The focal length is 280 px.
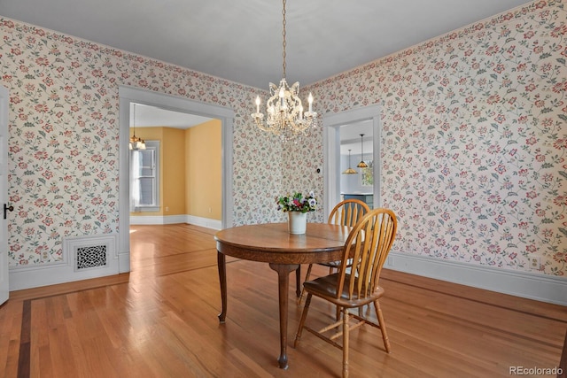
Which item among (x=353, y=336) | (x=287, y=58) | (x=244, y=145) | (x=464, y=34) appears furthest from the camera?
(x=244, y=145)

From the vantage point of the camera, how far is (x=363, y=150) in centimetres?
1166

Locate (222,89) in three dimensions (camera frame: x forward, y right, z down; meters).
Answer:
(4.57, -0.97, -1.59)

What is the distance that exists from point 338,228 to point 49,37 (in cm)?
375

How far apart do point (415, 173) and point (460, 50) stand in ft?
4.72

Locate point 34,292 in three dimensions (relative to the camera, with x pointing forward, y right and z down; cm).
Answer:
(291, -255, 106)

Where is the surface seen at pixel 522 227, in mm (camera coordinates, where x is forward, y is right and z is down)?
(2793, 2342, 382)

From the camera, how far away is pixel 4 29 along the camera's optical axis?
2.95 m

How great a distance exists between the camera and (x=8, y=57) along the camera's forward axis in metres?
2.96

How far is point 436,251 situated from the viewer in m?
3.35

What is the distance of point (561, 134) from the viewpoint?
2.58 metres

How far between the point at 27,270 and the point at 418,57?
5.06 m

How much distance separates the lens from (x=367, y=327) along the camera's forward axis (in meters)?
2.18

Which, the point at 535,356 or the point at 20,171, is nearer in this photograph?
the point at 535,356

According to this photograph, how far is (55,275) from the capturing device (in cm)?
317

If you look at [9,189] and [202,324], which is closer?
[202,324]

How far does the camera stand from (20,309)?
98.4 inches

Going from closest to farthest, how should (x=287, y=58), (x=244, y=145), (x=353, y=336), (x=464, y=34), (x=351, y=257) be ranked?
(x=351, y=257) < (x=353, y=336) < (x=464, y=34) < (x=287, y=58) < (x=244, y=145)

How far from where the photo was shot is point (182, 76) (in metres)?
4.12

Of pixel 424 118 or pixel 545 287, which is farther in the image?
pixel 424 118

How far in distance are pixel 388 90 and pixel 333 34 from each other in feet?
3.63

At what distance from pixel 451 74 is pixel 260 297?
3208 mm

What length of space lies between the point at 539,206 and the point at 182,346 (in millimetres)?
3329
